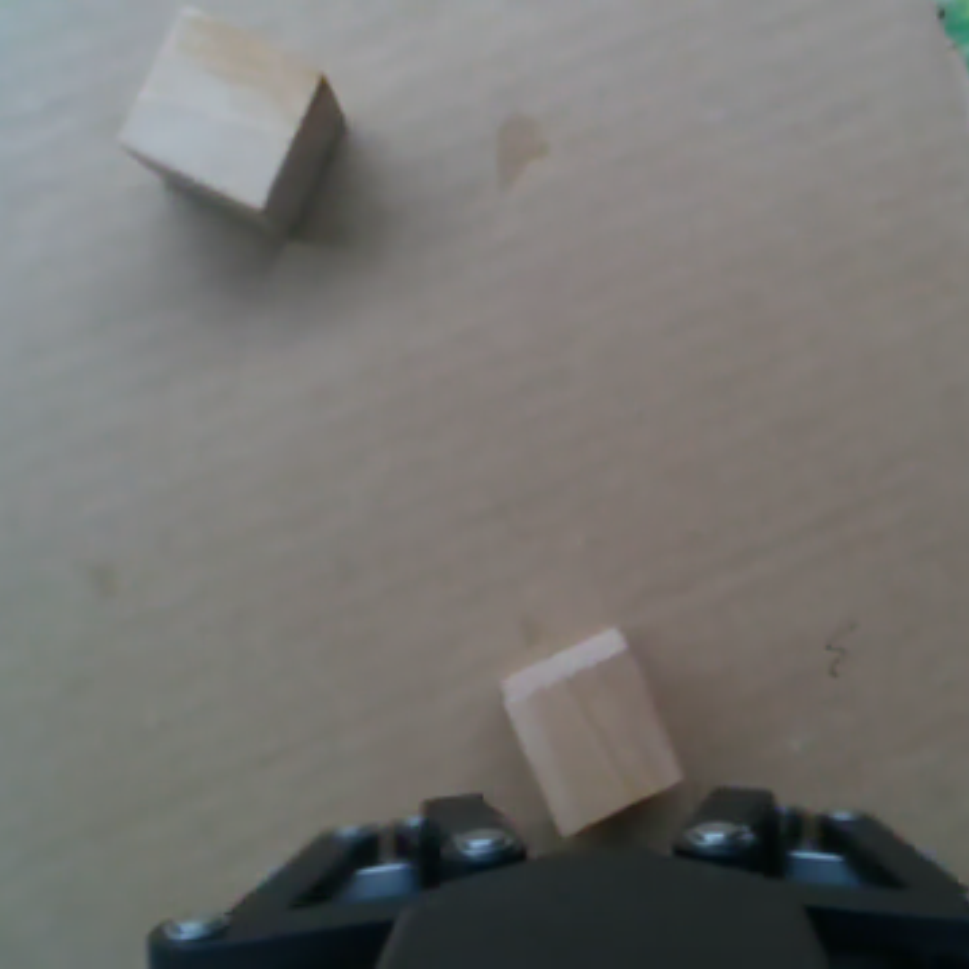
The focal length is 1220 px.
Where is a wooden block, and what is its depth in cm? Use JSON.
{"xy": [592, 735], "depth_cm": 25.0}
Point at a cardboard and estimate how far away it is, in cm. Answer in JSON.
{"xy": [209, 484], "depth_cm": 27.0}
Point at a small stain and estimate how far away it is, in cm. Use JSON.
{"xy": [524, 147], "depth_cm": 27.6}
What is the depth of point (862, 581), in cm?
28.4
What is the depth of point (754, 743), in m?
0.281
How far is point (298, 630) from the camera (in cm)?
27.2
